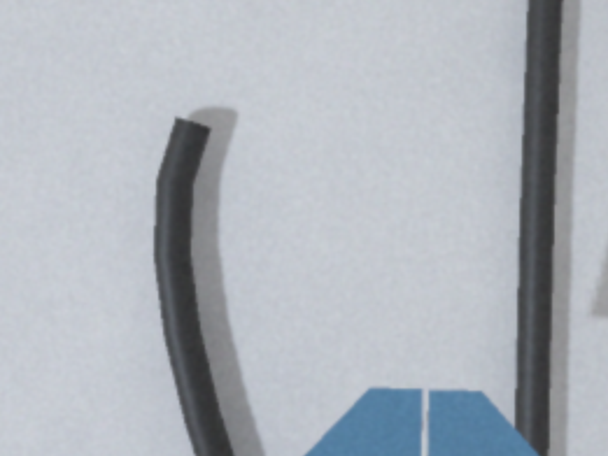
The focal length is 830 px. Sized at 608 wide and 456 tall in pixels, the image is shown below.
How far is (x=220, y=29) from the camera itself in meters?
0.14

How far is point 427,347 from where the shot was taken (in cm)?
14.2

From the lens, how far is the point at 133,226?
0.14 meters

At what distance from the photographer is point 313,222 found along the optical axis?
0.14m

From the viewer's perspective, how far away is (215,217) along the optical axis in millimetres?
138

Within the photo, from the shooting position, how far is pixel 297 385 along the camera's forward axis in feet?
0.47
